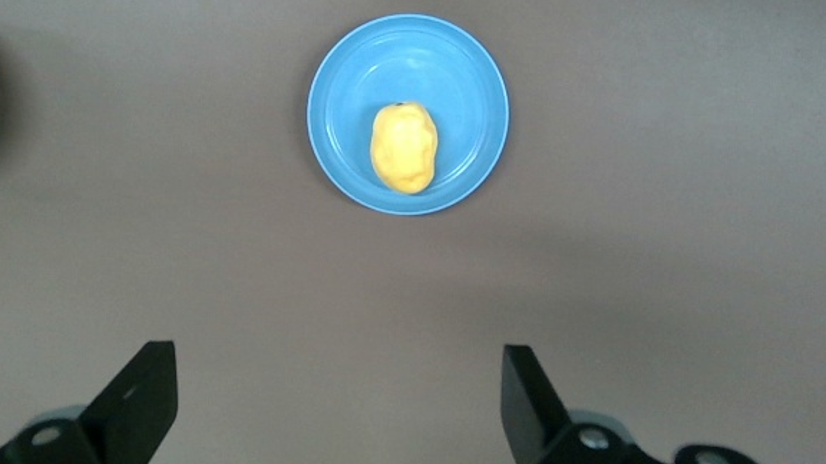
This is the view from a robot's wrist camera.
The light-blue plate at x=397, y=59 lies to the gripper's right.
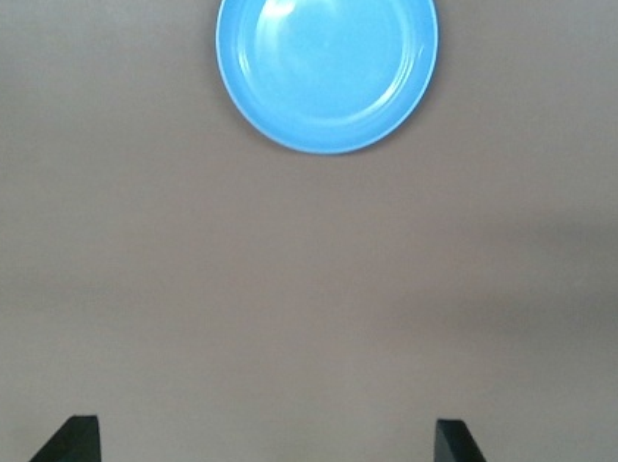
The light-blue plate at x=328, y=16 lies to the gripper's right.
